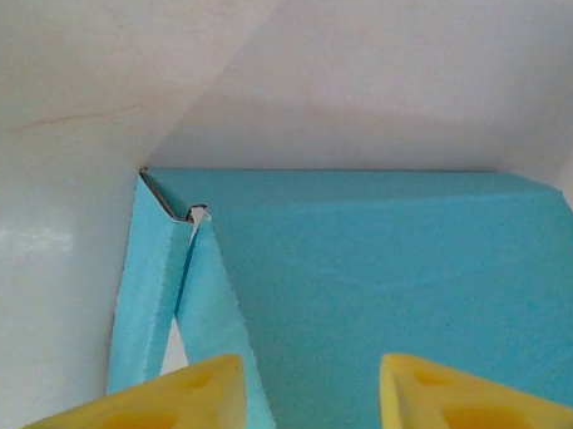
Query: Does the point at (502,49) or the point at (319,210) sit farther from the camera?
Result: the point at (502,49)
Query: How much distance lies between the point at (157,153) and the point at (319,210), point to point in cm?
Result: 4.5 cm
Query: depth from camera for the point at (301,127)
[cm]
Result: 15.6 cm
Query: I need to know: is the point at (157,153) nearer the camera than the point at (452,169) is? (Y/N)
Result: Y
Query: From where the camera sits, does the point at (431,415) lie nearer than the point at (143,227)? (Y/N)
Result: Y
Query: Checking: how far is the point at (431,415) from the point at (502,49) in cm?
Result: 18.3 cm
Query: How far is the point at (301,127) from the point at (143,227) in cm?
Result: 5.9 cm
